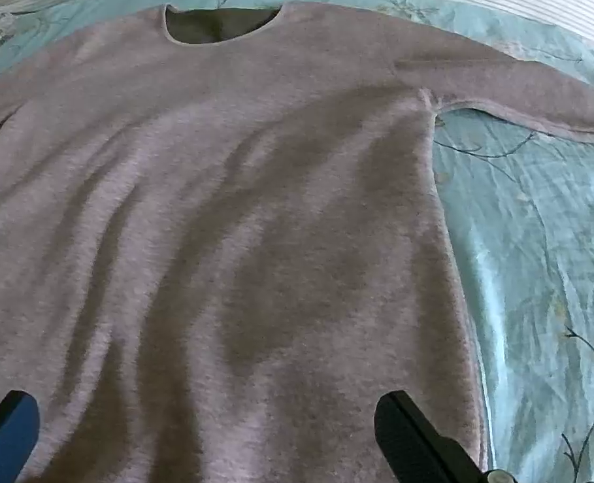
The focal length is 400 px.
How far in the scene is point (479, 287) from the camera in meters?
0.214

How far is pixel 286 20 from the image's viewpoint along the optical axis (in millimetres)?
469

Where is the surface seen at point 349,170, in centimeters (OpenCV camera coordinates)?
(3.9, -5.1, 29.2)

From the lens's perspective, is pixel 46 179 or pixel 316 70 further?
pixel 316 70

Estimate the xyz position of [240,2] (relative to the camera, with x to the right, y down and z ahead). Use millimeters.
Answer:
(-63, -362, 536)

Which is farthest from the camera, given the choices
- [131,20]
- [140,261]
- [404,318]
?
[131,20]

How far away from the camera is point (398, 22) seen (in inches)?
16.88

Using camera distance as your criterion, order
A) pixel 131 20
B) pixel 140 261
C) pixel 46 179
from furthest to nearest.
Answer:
pixel 131 20
pixel 46 179
pixel 140 261

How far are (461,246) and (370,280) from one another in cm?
6.5

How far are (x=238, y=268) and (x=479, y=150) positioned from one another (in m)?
0.215

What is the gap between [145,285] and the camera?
0.233m

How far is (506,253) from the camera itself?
229 mm

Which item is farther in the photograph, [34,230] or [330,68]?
[330,68]

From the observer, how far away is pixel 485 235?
0.786 ft

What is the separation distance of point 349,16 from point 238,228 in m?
0.357

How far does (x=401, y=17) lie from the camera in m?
0.478

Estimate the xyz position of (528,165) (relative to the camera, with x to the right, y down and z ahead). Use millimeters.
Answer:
(190, -65, 286)

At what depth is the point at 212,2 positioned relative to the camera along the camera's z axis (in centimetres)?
54.3

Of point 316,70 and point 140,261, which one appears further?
point 316,70

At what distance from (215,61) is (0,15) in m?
0.624

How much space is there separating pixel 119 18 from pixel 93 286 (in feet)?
1.579

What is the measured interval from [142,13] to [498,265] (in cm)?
57.6

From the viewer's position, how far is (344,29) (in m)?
0.438
